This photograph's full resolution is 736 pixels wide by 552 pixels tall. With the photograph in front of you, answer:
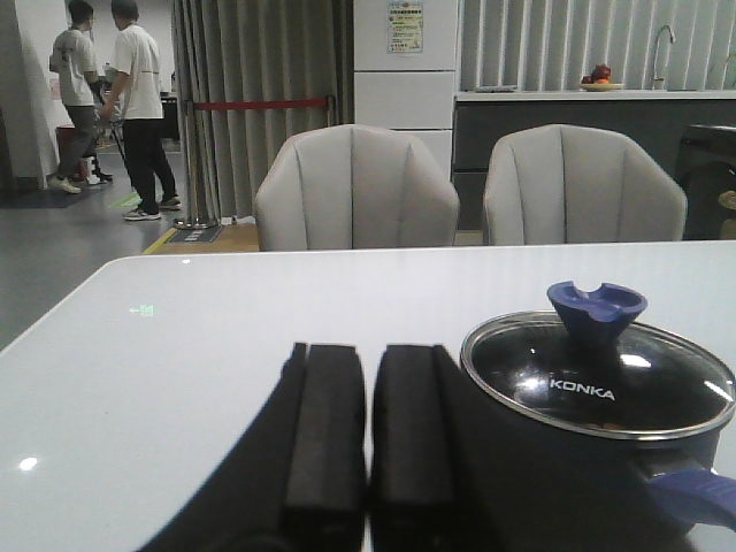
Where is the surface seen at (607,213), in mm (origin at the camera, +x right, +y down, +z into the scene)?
(582, -90, 1382)

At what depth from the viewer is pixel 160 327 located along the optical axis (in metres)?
0.656

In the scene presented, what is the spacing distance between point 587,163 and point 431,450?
143.6 centimetres

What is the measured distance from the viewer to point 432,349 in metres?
0.109

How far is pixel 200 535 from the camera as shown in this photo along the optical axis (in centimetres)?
6.1

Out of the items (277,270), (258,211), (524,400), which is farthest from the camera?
(258,211)

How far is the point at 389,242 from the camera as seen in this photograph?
4.592 feet

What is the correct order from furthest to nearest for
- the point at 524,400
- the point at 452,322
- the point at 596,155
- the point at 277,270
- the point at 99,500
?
the point at 596,155 > the point at 277,270 > the point at 452,322 > the point at 99,500 > the point at 524,400

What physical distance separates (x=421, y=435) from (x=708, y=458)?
31.6 cm

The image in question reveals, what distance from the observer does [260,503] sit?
0.067 metres

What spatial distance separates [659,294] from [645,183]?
679 mm

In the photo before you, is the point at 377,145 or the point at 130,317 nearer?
the point at 130,317

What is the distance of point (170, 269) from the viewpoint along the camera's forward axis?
0.853 meters

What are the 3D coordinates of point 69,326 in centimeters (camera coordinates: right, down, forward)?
(-34.7, 8.8, 65.9)

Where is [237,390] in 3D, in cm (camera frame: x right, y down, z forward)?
(-12.1, 12.9, 52.0)

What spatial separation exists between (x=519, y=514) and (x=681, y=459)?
0.966ft

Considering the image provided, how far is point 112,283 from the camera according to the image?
2.600 ft

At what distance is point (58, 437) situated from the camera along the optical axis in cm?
45.4

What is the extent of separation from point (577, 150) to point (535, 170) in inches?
5.08

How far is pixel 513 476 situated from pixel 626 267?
2.855 ft

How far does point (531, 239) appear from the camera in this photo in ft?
4.567

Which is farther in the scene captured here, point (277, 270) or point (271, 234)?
point (271, 234)

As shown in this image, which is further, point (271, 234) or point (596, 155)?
point (596, 155)
